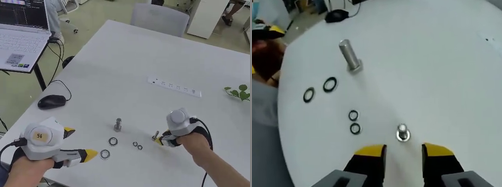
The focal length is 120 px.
Of point (386, 137) and point (328, 90), the camera is farther from point (328, 90).
Of point (444, 143) and point (308, 167), the camera is farther from point (308, 167).
Of point (420, 38) and point (464, 119), the camera is farther from point (420, 38).
Point (304, 115) sits 0.215 meters from the camera.
The distance of point (386, 137) from point (304, 115) is about 0.171 meters.
